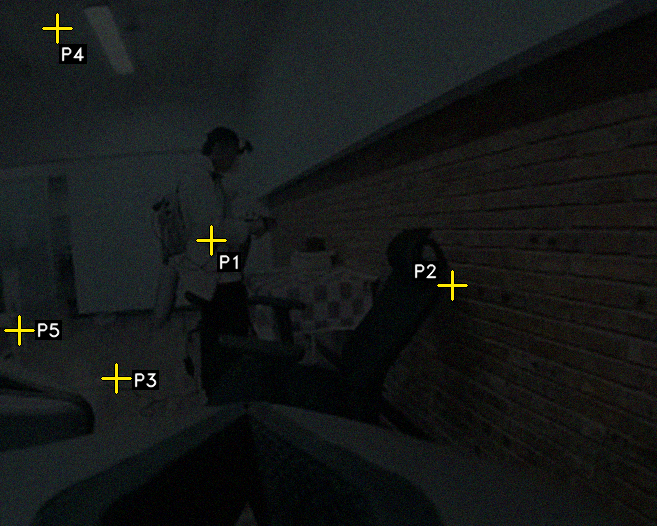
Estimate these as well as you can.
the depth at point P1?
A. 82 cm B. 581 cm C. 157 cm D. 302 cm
C

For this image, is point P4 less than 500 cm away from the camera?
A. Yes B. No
A

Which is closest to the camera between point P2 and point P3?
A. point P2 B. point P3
A

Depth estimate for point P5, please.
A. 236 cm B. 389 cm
A

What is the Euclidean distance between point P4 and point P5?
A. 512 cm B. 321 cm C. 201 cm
B

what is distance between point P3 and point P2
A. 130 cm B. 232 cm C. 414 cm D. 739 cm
B

